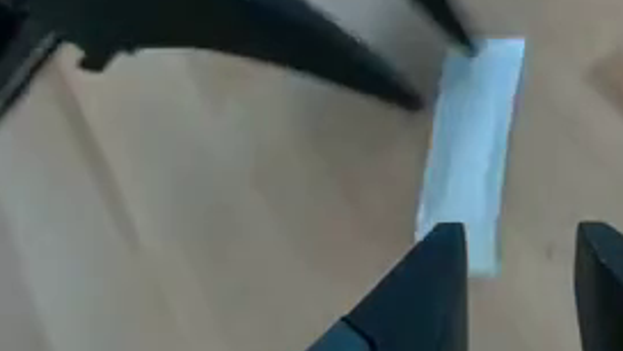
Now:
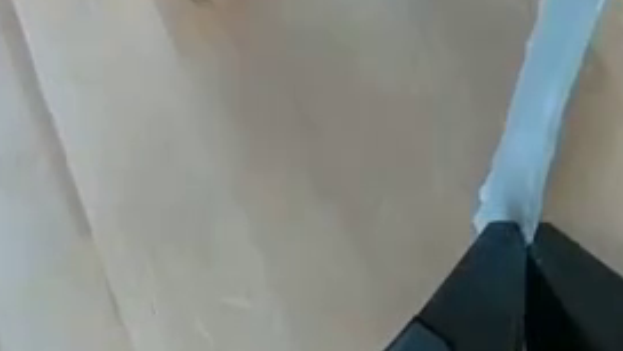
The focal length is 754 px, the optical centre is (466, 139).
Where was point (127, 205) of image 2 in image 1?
[171, 214]
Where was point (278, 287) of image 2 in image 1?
[288, 239]
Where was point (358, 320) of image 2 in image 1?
[345, 243]
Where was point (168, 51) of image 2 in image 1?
[206, 108]
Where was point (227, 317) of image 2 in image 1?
[250, 269]
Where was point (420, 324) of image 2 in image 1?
on the gripper
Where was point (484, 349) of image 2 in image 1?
on the gripper
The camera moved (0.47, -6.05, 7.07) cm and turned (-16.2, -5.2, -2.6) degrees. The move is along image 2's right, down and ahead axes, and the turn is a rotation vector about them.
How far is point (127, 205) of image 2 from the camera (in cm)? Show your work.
In image 1: (171, 214)
Lens distortion: small
With the camera's turn undone = (171, 214) rotated by (16.2, 5.2, 2.6) degrees = (246, -12)
Disparity in y = -12 − 205 = -217 px
Pixels from centre = -12 − 139 = -151 px
Depth = (focal length × move down − pixels from centre × move ahead) ÷ disparity = (754 × (-6.05) − (-151) × 7.07) ÷ (-217) = (-4561.7 − (-1067.57)) ÷ (-217) = -3494.13 ÷ (-217) = 16.1 cm
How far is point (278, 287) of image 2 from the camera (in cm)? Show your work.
In image 1: (288, 239)
Lens distortion: small
With the camera's turn undone = (288, 239) rotated by (16.2, 5.2, 2.6) degrees = (359, 18)
Disparity in y = 18 − 287 = -269 px
Pixels from centre = 18 − 139 = -121 px
Depth = (focal length × move down − pixels from centre × move ahead) ÷ disparity = (754 × (-6.05) − (-121) × 7.07) ÷ (-269) = (-4561.7 − (-855.47)) ÷ (-269) = -3706.23 ÷ (-269) = 13.8 cm
